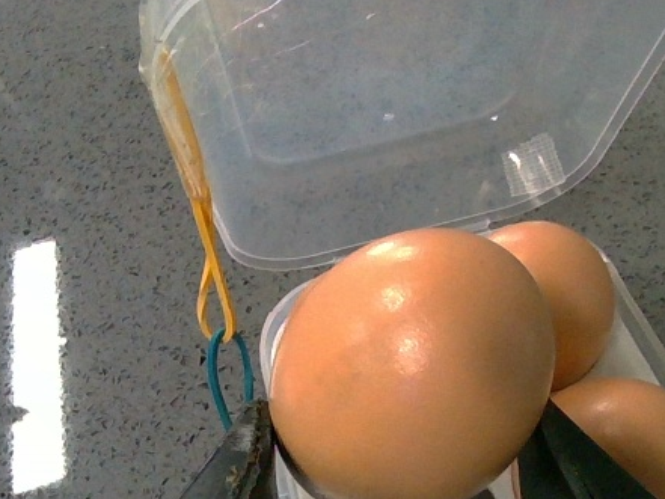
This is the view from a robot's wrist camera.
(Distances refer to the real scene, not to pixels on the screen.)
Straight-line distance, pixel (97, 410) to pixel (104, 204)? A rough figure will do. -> roughly 94 millimeters
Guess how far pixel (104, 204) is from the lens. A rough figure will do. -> roughly 254 millimeters
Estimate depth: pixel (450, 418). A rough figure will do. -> roughly 80 millimeters
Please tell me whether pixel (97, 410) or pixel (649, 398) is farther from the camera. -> pixel (97, 410)
